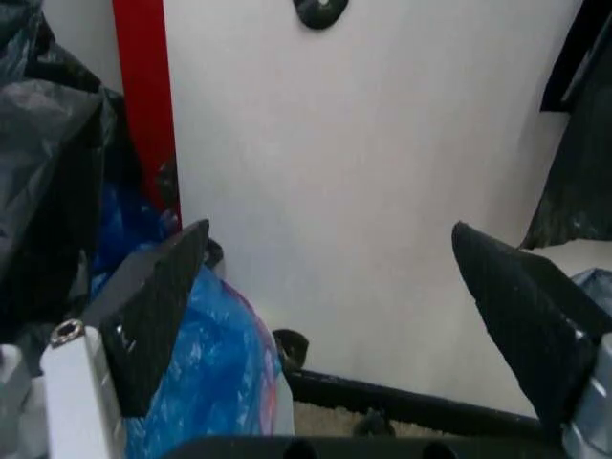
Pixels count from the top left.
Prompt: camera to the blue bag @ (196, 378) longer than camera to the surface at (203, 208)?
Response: No

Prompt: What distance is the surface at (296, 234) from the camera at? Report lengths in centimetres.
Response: 43.8 cm

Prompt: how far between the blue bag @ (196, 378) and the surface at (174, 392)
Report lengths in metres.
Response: 0.028 m

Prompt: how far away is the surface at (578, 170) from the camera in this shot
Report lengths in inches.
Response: 11.5 in

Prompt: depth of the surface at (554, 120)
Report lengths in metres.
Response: 0.343 m

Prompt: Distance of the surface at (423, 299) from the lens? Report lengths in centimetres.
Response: 44.4 cm

